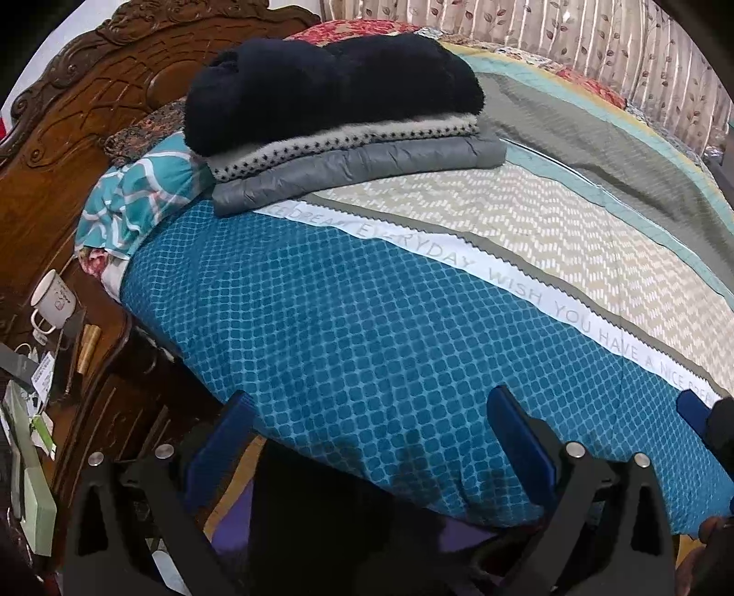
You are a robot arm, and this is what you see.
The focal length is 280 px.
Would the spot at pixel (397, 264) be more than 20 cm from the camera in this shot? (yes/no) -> yes
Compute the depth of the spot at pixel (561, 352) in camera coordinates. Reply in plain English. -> Looking through the camera, the spot at pixel (561, 352) is about 23.5 cm away.
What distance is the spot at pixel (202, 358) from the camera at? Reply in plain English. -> The camera sees the spot at pixel (202, 358) at a depth of 26.3 cm.
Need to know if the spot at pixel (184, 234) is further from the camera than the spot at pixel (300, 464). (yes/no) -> yes
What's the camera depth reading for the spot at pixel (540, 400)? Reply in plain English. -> From the viewpoint of this photo, the spot at pixel (540, 400) is 20.9 cm away.
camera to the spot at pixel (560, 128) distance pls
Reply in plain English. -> The photo places the spot at pixel (560, 128) at a depth of 43.4 cm.
